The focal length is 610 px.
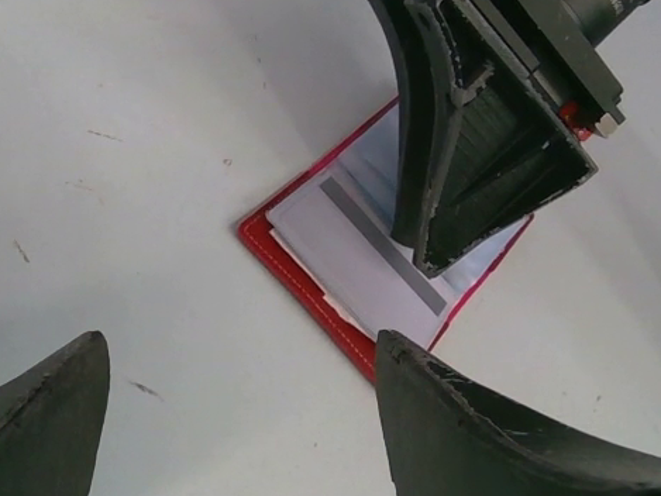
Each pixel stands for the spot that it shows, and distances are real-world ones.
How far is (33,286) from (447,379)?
169 mm

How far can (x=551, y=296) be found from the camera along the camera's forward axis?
0.360 m

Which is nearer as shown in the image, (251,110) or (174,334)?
(174,334)

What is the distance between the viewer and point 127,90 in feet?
0.902

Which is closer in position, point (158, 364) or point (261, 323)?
point (158, 364)

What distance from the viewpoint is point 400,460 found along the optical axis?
0.126 metres

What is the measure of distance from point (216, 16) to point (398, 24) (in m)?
0.110

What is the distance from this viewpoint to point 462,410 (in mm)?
96

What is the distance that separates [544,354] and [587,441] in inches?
10.42

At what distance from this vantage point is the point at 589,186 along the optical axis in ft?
1.397

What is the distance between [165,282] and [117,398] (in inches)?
2.05

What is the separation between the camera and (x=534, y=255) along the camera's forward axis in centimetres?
36.9

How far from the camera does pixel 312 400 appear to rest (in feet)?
0.840

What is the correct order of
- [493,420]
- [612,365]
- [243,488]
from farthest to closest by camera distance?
[612,365] → [243,488] → [493,420]

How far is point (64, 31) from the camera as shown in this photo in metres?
0.271

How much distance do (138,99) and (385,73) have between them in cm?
15.8

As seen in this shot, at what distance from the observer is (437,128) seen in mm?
250

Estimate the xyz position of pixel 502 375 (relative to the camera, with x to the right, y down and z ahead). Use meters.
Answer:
(0.085, 0.065, 0.316)

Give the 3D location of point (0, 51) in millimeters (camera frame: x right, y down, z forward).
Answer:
(-144, -86, 250)

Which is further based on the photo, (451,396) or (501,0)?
(501,0)

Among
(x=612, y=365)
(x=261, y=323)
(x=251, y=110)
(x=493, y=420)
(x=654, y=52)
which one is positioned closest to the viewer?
(x=493, y=420)

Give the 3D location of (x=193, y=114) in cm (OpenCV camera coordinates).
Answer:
(-6.6, -6.4, 28.8)

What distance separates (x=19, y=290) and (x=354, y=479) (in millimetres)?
154
